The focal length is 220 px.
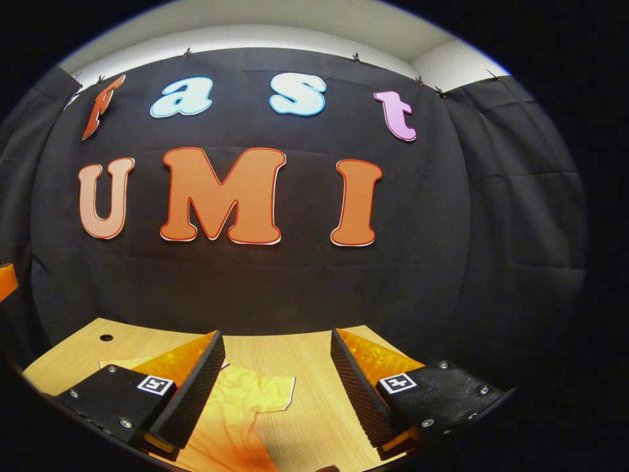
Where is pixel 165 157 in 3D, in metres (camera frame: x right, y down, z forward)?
(-0.411, -0.264, 0.452)

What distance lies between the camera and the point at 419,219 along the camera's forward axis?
2.342ft

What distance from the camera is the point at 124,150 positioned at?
0.414 m

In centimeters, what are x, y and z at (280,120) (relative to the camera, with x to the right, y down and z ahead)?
(-8.6, -40.0, 54.8)

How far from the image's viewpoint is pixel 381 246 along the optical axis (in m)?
0.691

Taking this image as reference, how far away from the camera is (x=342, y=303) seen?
27.18 inches

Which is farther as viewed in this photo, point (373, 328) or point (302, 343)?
point (373, 328)

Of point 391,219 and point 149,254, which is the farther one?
point 391,219

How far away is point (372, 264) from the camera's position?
692 millimetres

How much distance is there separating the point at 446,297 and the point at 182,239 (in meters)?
0.881

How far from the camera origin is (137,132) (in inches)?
16.69

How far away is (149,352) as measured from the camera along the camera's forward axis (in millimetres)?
369

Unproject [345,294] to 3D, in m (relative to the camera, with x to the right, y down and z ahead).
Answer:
(0.111, 0.219, 0.685)

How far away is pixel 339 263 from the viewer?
651mm

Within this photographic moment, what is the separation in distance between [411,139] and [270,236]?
673mm

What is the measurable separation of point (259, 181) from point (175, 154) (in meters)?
0.271

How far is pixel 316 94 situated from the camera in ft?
1.900

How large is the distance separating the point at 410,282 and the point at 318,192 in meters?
0.496

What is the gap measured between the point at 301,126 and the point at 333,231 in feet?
1.236

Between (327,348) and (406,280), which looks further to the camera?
(406,280)

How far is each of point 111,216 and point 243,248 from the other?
456 mm
